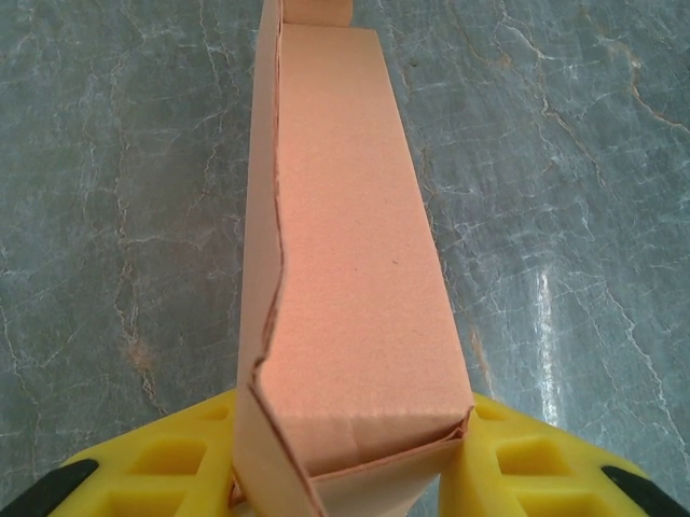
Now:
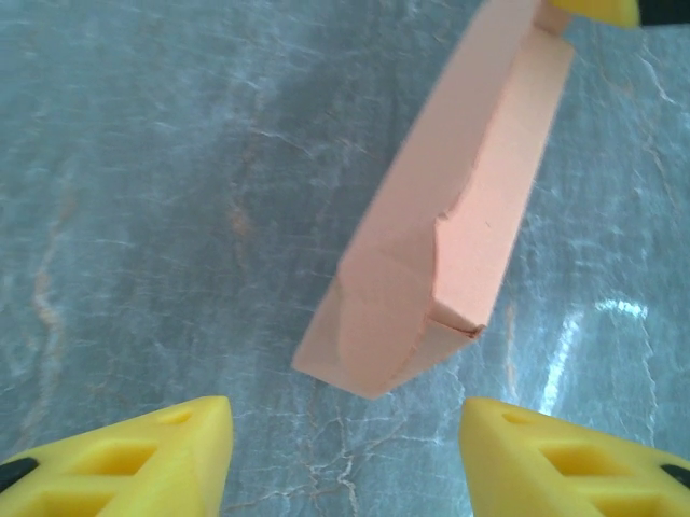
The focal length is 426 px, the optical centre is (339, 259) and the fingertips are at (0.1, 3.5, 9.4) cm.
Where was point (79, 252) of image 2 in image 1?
out of view
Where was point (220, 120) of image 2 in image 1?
[82, 243]
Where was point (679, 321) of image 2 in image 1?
[646, 280]
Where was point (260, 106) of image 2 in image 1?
[124, 211]
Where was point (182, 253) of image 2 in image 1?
[82, 418]
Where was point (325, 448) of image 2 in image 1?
out of view
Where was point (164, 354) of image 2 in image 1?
out of view
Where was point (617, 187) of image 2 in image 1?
[532, 163]
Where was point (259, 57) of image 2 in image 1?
[107, 157]
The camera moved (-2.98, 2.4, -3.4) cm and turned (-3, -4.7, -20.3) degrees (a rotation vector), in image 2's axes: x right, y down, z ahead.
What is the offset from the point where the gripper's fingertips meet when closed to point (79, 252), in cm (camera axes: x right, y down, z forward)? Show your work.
In image 1: out of view, so can't triangulate
Estimated depth ≈ 23.8 cm
Right of the camera ≈ -14.7 cm
Down from the camera ≈ -0.4 cm
From the fingertips = (right, down, depth) − fingertips = (-14.7, -0.4, 23.8) − (0.1, 3.5, 9.4) = (-14.8, -3.9, 14.4) cm
Would closing now pinch that exact spot? no
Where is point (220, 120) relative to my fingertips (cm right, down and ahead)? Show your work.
In image 1: (82, 243)
Lens distortion: small
With the camera's turn undone = (82, 243) rotated by (3, 4.7, 20.3) degrees = (149, 143)
Disparity in x = 149 − 220 = -71 px
Pixels from centre = 149 − 339 = -190 px
Depth = (focal length × move right − pixels from centre × move ahead) / disparity = (426 × (-2.98) − (-190) × (-3.4)) / (-71) = (-1269.48 − 646) / (-71) = -1915.48 / (-71) = 27.0 cm
Right of the camera = (x − centre x) × depth / focal length = (220 − 339) × 27.0 / 426 = -7.5 cm
Down from the camera = (y − centre y) × depth / focal length = (120 − 259) × 27.0 / 426 = -8.8 cm
From the fingertips = (right, down, depth) − fingertips = (-7.5, -8.8, 27.0) − (0.1, 3.5, 9.4) = (-7.6, -12.3, 17.6) cm
Would closing now pinch that exact spot? no
